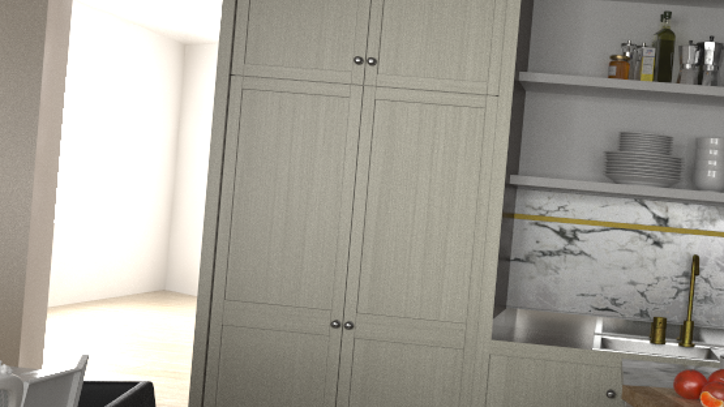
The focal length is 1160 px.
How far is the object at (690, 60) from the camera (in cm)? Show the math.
Edges: (691, 41), (688, 84)
Physical size ≈ 15.3 cm
Size in the image = √((691 − 688)² + (84 − 41)²) = 43 px
Depth = focal length × physical size ÷ size in the image = 1160 × 15.3 ÷ 43 = 412.7 cm
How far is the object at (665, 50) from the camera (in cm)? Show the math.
Edges: (664, 10), (664, 82)
Physical size ≈ 26.4 cm
Size in the image = 82 − 10 = 72 px
Depth = focal length × physical size ÷ size in the image = 1160 × 26.4 ÷ 72 = 425.3 cm
